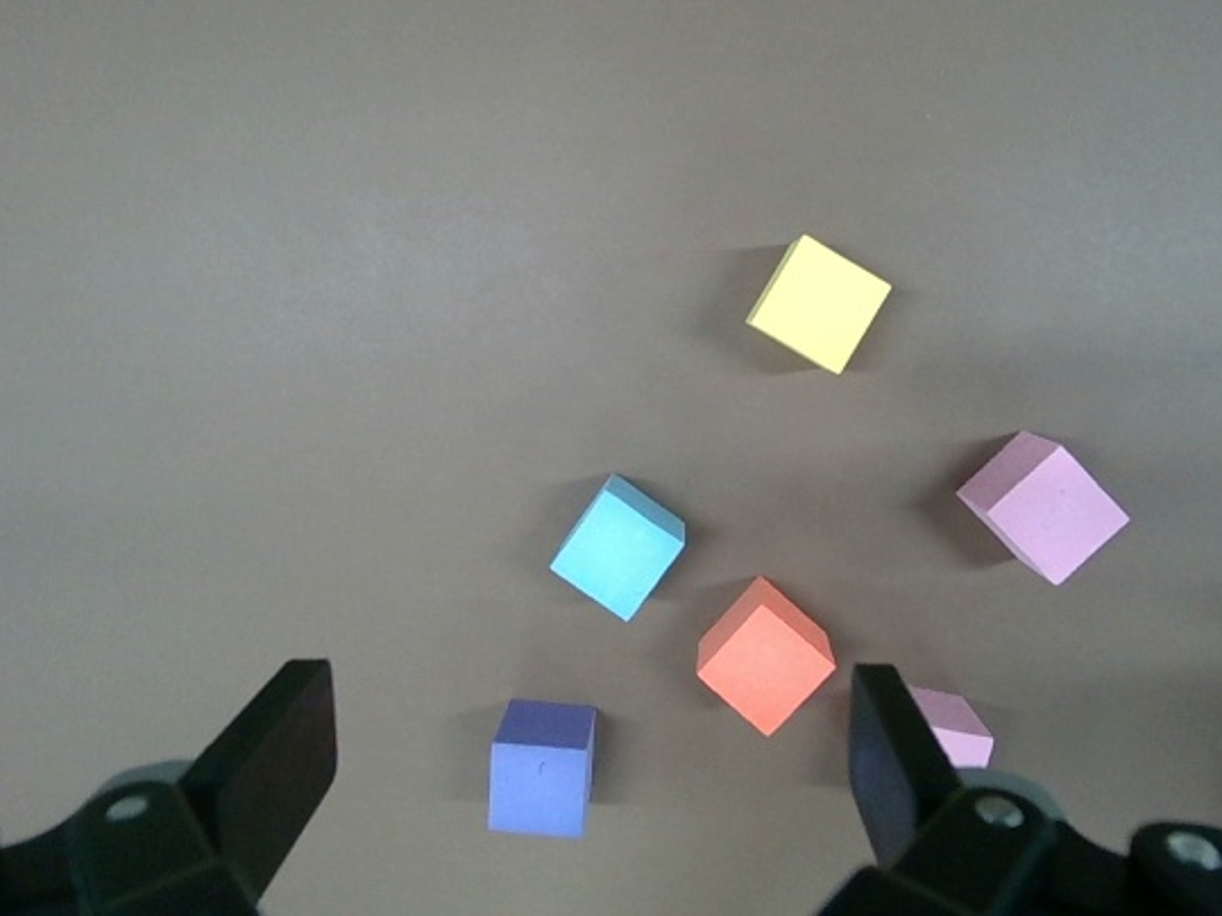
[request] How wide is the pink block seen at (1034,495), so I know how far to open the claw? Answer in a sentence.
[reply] Side to side, the width of the pink block seen at (1034,495) is about 7.9cm.
